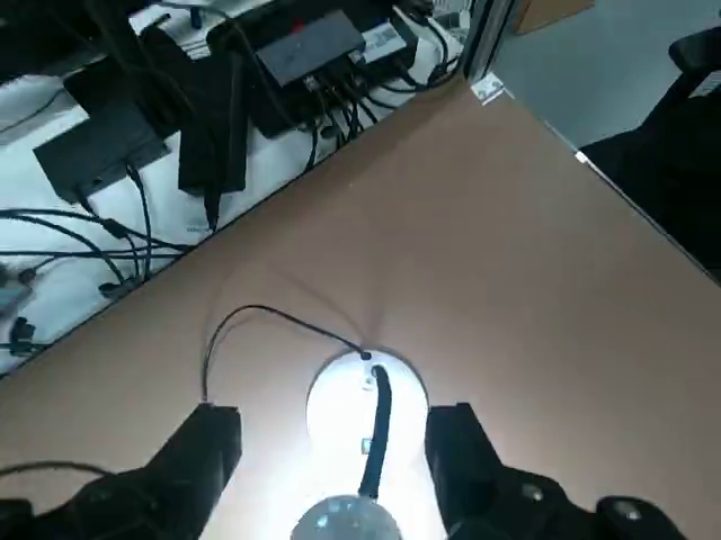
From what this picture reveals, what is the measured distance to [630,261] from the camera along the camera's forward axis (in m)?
0.582

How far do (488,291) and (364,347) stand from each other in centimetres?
17.5

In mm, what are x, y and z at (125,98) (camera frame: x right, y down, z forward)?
(-330, -245, 599)

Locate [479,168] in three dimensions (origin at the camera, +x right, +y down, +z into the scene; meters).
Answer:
(0.164, -0.152, 0.618)

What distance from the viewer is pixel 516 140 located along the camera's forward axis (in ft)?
2.084

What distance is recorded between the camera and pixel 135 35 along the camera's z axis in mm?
507

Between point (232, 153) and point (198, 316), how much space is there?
0.212 meters

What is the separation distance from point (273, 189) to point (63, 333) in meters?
0.319

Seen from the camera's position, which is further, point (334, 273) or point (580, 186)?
point (580, 186)

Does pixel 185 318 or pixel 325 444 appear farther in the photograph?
pixel 185 318

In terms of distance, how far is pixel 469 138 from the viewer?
2.076ft

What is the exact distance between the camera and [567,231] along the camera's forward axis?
23.33 inches

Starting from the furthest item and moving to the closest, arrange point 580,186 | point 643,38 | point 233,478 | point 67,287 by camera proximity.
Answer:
point 643,38
point 580,186
point 67,287
point 233,478

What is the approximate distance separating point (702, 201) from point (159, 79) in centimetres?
92.5

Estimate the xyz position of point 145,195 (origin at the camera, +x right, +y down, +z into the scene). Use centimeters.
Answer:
(-30.1, -11.0, 59.8)

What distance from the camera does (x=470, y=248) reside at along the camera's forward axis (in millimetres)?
579

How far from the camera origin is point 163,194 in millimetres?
599

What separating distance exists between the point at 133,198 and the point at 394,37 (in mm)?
434

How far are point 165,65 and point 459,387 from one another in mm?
631

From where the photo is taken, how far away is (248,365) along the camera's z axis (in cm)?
52.1

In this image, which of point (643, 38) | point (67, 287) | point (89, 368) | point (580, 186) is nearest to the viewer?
point (89, 368)

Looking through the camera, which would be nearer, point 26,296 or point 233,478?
point 233,478

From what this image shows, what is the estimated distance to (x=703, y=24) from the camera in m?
1.791
